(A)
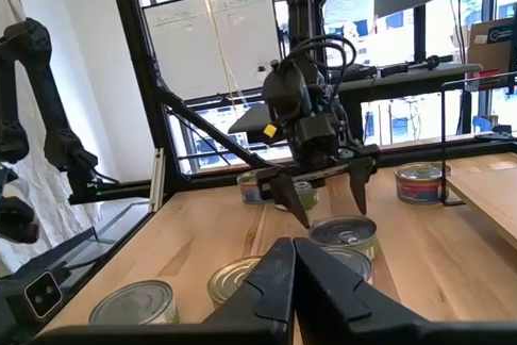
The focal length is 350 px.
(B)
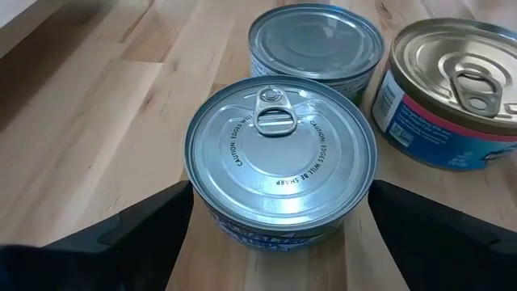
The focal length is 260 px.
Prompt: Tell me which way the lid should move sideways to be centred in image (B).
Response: left

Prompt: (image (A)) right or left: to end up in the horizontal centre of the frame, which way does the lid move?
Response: right

